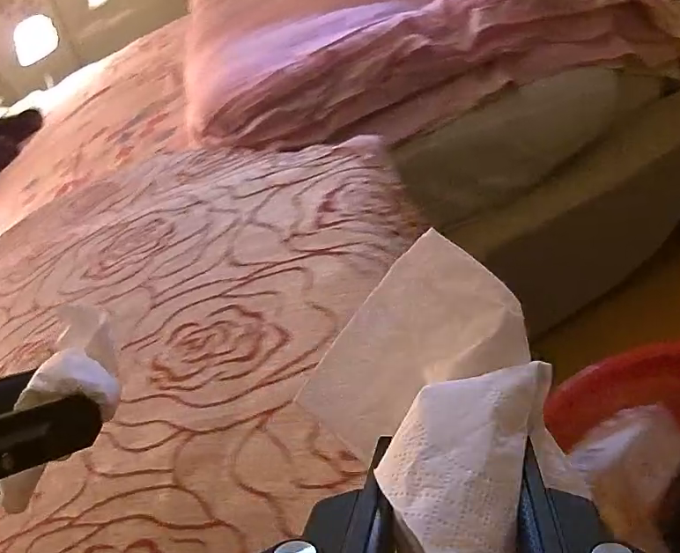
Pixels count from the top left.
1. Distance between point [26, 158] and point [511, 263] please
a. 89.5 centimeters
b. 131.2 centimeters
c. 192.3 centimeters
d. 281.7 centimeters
b
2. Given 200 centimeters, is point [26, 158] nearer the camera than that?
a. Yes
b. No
a
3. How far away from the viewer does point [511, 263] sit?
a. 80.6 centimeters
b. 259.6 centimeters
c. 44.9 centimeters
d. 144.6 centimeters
a
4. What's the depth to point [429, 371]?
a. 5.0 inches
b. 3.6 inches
a
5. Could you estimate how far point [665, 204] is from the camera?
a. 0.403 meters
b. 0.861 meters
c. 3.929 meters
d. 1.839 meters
b
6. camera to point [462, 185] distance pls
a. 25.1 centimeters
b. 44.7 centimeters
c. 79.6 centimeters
c
